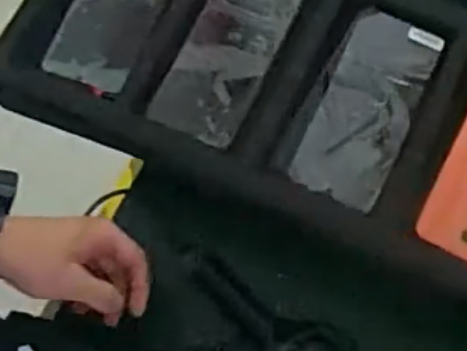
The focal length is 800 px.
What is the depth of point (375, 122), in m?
0.648
